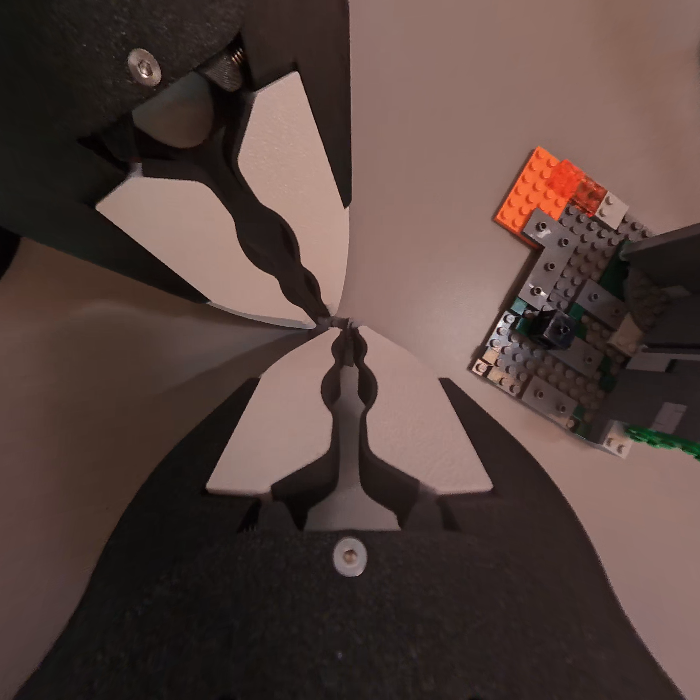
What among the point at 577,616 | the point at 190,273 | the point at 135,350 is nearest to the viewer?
the point at 577,616

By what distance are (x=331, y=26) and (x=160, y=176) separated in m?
0.057

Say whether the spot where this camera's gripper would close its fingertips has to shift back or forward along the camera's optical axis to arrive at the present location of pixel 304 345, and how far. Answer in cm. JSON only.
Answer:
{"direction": "back", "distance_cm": 3.2}

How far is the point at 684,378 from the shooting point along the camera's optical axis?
0.144 metres

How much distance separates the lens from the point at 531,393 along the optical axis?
0.166 meters

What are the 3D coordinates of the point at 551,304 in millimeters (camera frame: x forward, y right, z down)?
(169, 116, -26)

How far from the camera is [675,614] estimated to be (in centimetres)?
18.9

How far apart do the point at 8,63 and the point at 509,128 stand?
204 mm

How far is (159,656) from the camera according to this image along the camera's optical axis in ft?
0.130

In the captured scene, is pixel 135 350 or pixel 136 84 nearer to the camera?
pixel 136 84

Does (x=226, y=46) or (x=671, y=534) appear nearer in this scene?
(x=226, y=46)

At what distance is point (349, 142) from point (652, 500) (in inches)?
10.41

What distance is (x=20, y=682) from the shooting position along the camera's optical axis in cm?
14.5

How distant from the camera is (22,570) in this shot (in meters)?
0.144

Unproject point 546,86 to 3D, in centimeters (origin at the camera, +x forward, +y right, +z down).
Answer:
(16.8, 11.3, -15.1)

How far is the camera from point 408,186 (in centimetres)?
16.2

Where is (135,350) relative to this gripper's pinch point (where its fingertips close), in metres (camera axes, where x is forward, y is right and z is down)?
(0.004, -0.108, 0.009)

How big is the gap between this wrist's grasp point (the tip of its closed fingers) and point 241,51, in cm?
10.0

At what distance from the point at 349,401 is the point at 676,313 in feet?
0.611

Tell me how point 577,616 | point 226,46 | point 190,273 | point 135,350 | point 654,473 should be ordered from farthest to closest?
point 654,473 → point 135,350 → point 190,273 → point 226,46 → point 577,616

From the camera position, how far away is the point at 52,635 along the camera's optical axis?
0.479ft

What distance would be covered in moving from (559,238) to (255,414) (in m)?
0.185

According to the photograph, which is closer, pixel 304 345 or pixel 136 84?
pixel 136 84

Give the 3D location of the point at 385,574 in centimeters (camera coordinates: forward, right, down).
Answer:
(4.7, 0.6, 3.6)

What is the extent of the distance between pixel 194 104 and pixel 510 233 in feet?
0.529

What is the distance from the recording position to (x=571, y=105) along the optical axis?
170mm

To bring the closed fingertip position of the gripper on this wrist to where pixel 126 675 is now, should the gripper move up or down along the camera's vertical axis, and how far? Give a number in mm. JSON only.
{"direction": "down", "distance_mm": 51}
